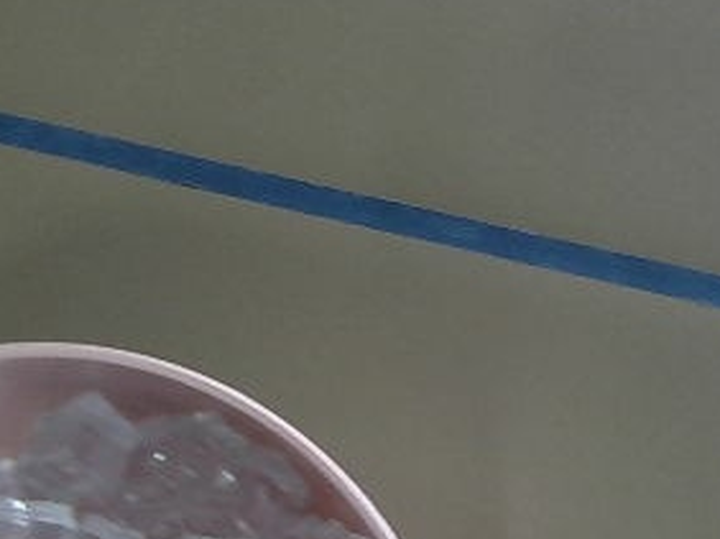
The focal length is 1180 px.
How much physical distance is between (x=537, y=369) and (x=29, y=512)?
6.12 inches

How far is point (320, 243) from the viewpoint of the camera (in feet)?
1.272

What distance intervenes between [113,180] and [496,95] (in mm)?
128

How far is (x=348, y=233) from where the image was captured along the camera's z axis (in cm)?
38.7

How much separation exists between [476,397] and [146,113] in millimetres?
142

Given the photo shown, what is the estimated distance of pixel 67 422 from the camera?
1.121 ft

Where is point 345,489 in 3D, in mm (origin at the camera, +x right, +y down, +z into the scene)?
(-3, 52, 281)

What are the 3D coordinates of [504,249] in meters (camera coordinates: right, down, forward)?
(0.046, -0.007, 0.378)

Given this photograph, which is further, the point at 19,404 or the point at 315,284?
the point at 315,284

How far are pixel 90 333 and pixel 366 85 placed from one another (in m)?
0.120

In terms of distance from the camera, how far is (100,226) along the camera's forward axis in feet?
1.313

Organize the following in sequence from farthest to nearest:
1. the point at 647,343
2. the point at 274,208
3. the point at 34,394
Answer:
the point at 274,208 → the point at 647,343 → the point at 34,394

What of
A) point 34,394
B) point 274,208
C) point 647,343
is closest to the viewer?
point 34,394

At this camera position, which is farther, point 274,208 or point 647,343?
point 274,208

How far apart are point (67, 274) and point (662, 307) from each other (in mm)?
193

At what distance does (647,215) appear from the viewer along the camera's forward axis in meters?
0.372

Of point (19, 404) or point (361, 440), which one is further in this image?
point (361, 440)

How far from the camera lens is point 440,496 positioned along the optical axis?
37.3cm

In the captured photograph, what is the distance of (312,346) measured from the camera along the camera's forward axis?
0.385 meters

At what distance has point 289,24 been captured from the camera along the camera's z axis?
0.397 m

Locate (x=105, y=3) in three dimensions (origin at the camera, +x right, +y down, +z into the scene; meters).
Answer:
(-0.082, -0.087, 0.408)

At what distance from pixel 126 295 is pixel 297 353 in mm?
59

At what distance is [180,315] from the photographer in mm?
393
